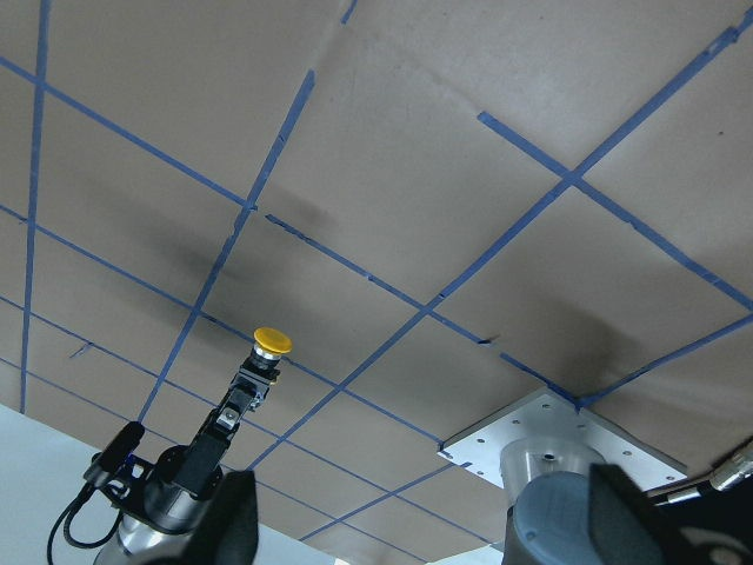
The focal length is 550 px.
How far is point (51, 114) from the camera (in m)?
0.583
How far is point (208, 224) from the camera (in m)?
0.646
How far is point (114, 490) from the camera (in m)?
0.573
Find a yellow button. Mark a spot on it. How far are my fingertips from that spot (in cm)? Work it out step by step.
Where the fingertips would meet: at (419, 479), depth ~ 16.0 cm
Yellow button: at (271, 340), depth ~ 59.2 cm
Forward = object depth - fingertip depth = 59.2 - 16.0 = 43.2 cm
Right of the fingertips ~ -12.8 cm
Down from the fingertips ~ 0.5 cm
Straight-line distance = sqrt(forward**2 + right**2 + down**2) = sqrt(43.2**2 + (-12.8)**2 + 0.5**2) = 45.1 cm
